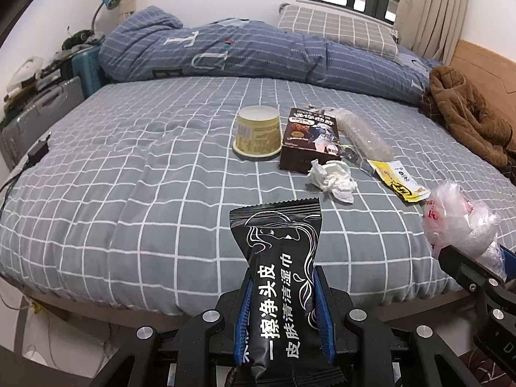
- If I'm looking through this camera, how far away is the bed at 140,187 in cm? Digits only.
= 26.4
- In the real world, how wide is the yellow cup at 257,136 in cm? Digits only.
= 7.2
